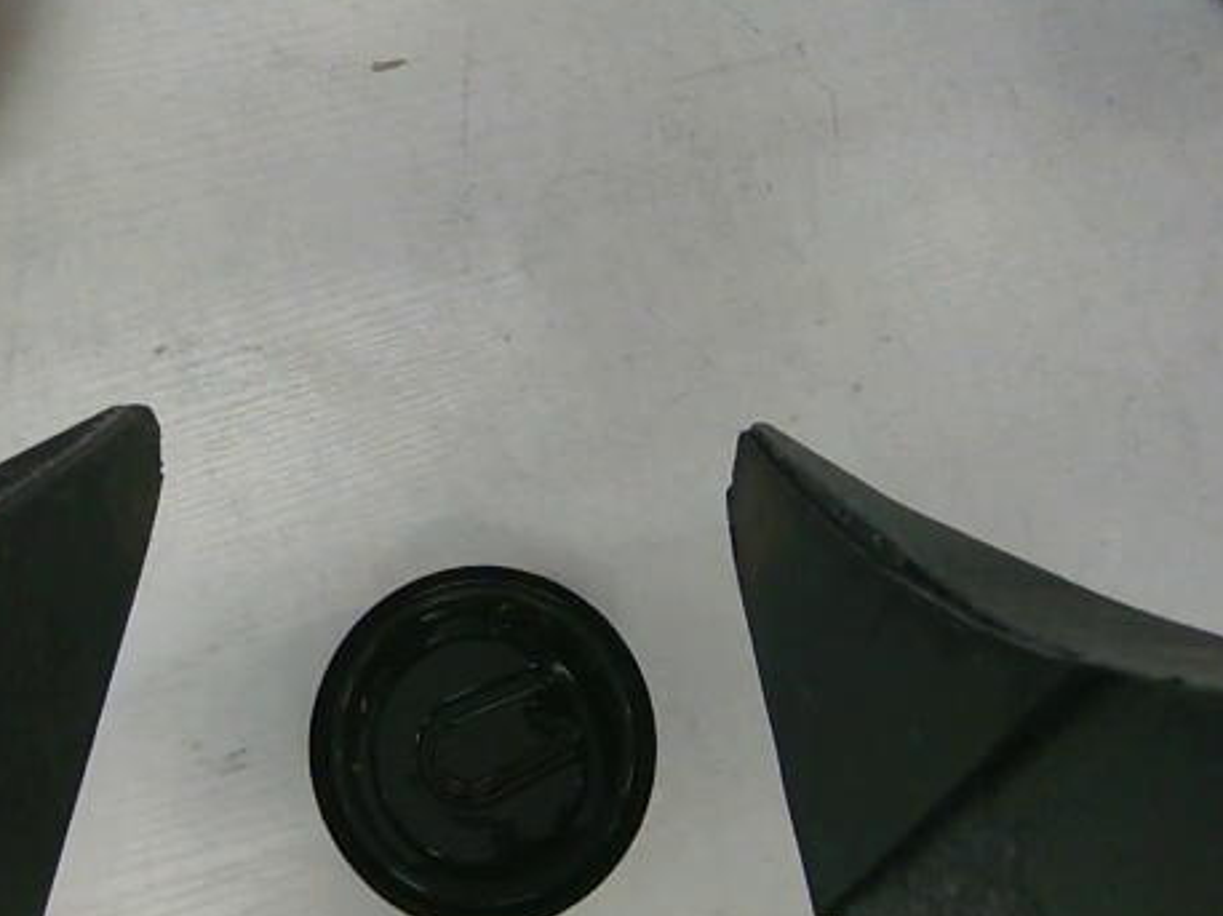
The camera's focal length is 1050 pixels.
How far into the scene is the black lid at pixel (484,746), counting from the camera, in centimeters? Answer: The depth is 28.3 centimeters.
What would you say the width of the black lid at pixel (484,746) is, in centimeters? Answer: Maybe 9.1 centimeters.
